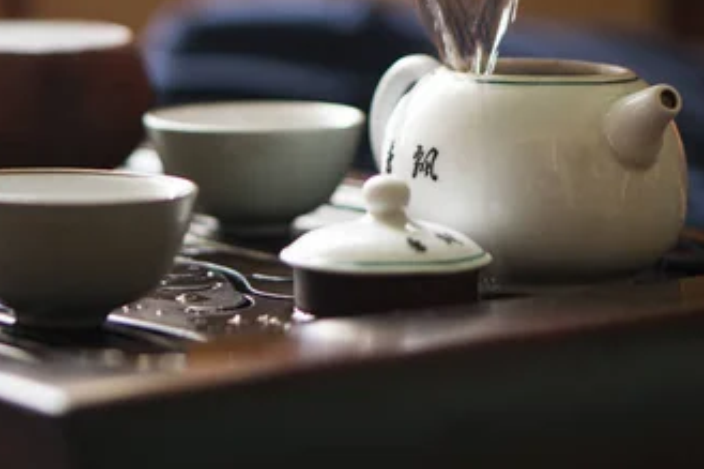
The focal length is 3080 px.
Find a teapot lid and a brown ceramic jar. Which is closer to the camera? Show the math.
Teapot lid: at (386, 240), depth ≈ 88.0 cm
Brown ceramic jar: at (24, 95), depth ≈ 109.1 cm
Compare the depths: 88.0 < 109.1
Closer to the camera: teapot lid
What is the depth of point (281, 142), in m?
1.027
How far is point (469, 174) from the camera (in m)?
0.934
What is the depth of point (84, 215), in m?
0.849
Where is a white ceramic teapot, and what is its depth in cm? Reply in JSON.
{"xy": [538, 161], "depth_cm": 92.5}
